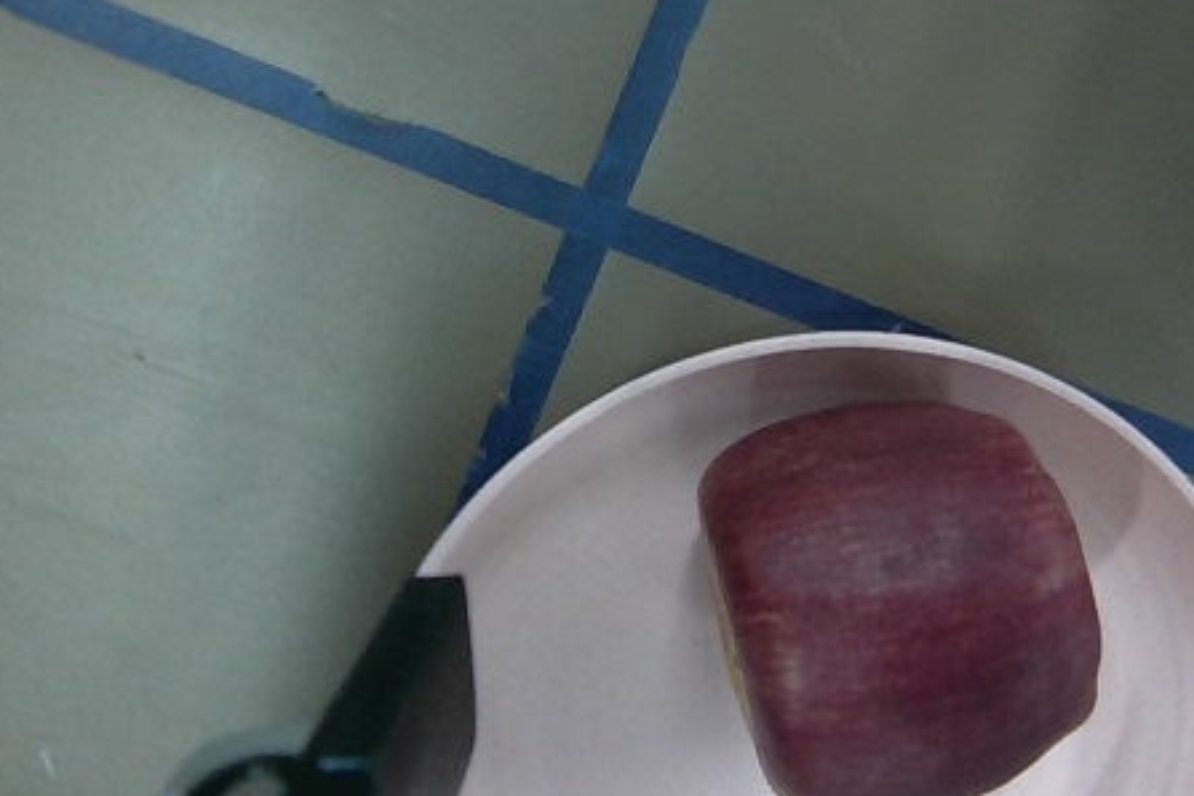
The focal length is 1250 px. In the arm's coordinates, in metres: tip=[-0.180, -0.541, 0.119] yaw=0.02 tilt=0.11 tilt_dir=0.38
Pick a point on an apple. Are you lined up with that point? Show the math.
Apple: at (901, 602)
Spot straight below the gripper: (786, 463)
Gap right in the picture ~ 0.017 m
Gap up in the picture ~ -0.018 m
Picture right, in the arm's axes = (cos(yaw), sin(yaw)) = (cos(0.02), sin(0.02)) = (1.000, 0.020)
Picture up, in the arm's axes = (-sin(yaw), cos(yaw)) = (-0.020, 1.000)
Move = gap right * picture right + gap up * picture up = 0.017 * (1.000, 0.020) + (-0.018) * (-0.020, 1.000) = (0.017, -0.018) m
Goal = tip + move = (-0.180, -0.541) + (0.017, -0.018) = (-0.163, -0.559) m
Distance to move = sqrt(0.017**2 + (-0.018)**2) = 0.025 m
Lined up (within 0.02 m)? 0.025 >= 0.02, so no
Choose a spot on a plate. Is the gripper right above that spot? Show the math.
Plate: at (567, 741)
Spot straight below the gripper: (786, 463)
Gap right in the picture ~ -0.045 m
Gap up in the picture ~ -0.077 m
Picture right, in the arm's axes = (cos(yaw), sin(yaw)) = (cos(0.02), sin(0.02)) = (1.000, 0.020)
Picture up, in the arm's axes = (-sin(yaw), cos(yaw)) = (-0.020, 1.000)
Move = gap right * picture right + gap up * picture up = -0.045 * (1.000, 0.020) + (-0.077) * (-0.020, 1.000) = (-0.043, -0.078) m
Goal = tip + move = (-0.180, -0.541) + (-0.043, -0.078) = (-0.223, -0.619) m
Distance to move = sqrt((-0.043)**2 + (-0.078)**2) = 0.089 m
Lined up (within 0.02 m)? 0.089 >= 0.02, so no
